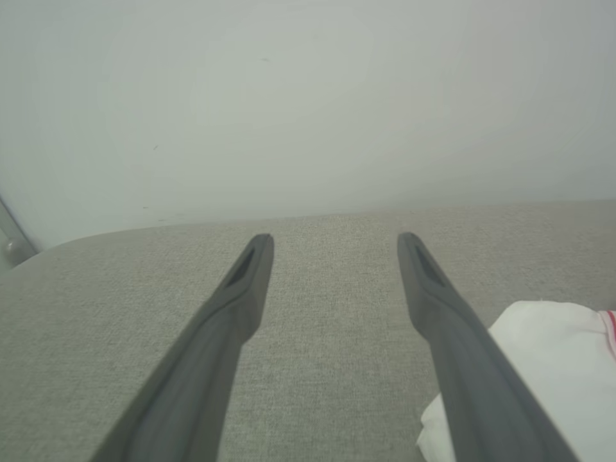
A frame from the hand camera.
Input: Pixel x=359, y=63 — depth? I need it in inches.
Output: Seen from the camera, pixel x=359, y=63 lies at a depth of 17.6 inches.
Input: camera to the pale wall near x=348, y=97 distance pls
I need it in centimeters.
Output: Seen from the camera, the pale wall near x=348, y=97 lies at a depth of 47.3 centimeters.
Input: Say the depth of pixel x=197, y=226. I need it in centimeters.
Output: Pixel x=197, y=226 lies at roughly 40.3 centimeters from the camera.
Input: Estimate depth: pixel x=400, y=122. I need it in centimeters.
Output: The camera is separated from pixel x=400, y=122 by 48.5 centimeters.
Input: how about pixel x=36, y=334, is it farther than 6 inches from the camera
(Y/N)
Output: Y.
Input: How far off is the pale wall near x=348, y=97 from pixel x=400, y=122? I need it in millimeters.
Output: Pixel x=400, y=122 and the pale wall near x=348, y=97 are 92 millimeters apart.
